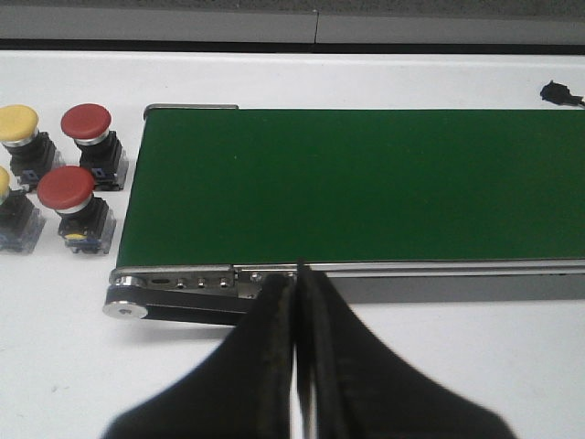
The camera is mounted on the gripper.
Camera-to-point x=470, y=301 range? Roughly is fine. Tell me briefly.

Measured from the camera, point x=470, y=301 is 0.37 meters away.

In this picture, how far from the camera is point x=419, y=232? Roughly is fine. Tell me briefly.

The z-distance from the camera to point x=419, y=232 is 0.33 meters.

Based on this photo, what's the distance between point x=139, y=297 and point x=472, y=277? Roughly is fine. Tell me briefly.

From point x=139, y=297 to point x=472, y=277 it is 0.24 meters.

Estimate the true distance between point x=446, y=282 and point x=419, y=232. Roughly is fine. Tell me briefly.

Going straight from point x=446, y=282 to point x=419, y=232 covers 0.08 meters.

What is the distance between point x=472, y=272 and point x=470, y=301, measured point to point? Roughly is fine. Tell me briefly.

distance from point x=472, y=272 to point x=470, y=301 is roughly 0.06 meters

